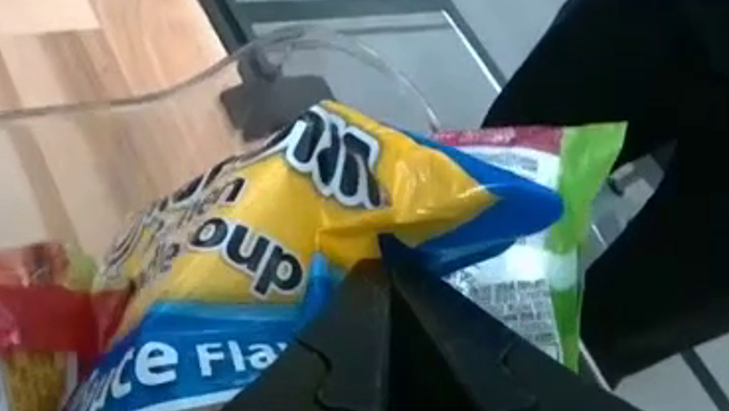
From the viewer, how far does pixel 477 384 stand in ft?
0.22

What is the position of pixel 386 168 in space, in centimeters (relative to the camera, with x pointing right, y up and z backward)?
(0.4, 0.6, -11.1)

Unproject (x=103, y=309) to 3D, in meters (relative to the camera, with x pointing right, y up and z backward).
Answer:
(-0.054, -0.022, -0.131)

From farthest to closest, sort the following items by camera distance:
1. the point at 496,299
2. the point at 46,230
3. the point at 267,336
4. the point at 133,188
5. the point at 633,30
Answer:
1. the point at 633,30
2. the point at 133,188
3. the point at 46,230
4. the point at 496,299
5. the point at 267,336

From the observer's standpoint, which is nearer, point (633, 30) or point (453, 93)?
point (633, 30)

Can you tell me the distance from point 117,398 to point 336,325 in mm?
43

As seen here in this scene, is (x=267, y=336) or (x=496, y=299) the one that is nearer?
(x=267, y=336)

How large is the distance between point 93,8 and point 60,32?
0.077 ft

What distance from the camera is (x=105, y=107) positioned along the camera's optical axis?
0.862ft

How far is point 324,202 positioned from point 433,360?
0.138 feet

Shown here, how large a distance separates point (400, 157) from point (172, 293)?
1.76 inches

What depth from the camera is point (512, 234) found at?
11.1cm

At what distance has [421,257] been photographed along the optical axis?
0.11 metres

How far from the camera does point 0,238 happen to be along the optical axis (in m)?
0.21

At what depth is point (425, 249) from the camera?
109 mm

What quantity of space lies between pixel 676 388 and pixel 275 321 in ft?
6.15

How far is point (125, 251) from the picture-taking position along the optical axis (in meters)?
0.14

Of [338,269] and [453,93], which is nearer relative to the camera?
[338,269]

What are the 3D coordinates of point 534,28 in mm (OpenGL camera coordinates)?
(561, 588, -2125)

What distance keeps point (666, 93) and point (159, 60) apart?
1.598 ft

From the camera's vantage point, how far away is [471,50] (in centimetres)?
187.9

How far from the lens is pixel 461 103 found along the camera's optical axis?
1.72 m

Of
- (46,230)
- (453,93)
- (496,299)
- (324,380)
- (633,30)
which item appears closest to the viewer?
(324,380)
